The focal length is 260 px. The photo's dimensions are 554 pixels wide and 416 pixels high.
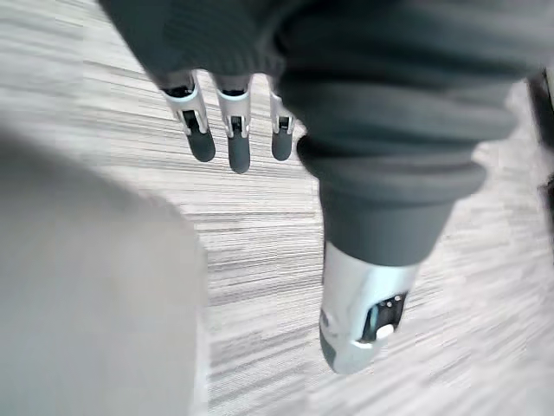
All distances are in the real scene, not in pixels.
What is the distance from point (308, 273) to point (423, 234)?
0.622 m

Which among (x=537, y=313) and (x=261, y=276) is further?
(x=537, y=313)

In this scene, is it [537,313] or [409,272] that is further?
[537,313]

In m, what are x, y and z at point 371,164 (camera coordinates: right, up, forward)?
(0.019, 0.011, 0.056)

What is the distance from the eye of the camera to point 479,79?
0.048 metres

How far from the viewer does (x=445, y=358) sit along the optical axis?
90.9 centimetres

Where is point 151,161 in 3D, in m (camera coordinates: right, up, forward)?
(-0.254, 0.102, 0.511)

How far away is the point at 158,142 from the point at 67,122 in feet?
0.466

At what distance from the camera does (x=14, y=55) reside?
421 mm

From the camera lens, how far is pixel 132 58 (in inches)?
20.24

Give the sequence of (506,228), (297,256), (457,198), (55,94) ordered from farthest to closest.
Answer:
(506,228)
(297,256)
(55,94)
(457,198)

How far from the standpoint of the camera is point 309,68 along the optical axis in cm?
5.6

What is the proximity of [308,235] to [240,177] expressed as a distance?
230 millimetres

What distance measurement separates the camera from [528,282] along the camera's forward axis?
4.342 feet

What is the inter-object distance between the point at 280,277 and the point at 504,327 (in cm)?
117.2

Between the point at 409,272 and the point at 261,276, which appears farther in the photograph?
the point at 261,276

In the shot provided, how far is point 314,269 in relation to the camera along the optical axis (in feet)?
2.222

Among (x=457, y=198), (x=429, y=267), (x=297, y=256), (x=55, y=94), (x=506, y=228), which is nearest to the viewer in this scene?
(x=457, y=198)

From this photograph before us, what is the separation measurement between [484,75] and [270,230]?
58.6 centimetres

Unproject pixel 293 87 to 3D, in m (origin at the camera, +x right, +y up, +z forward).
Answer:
(0.002, 0.029, 0.061)

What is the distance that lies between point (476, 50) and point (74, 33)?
0.660 metres

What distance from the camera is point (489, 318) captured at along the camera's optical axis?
108.5 cm

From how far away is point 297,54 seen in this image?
0.057 meters
